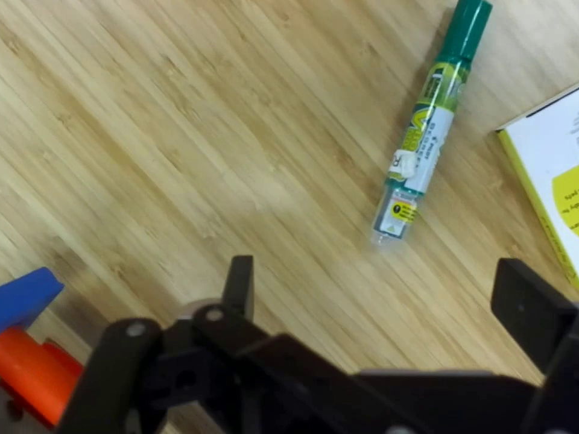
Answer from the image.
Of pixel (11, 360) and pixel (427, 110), pixel (427, 110) is lower.
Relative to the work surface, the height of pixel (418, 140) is 2.1 cm.
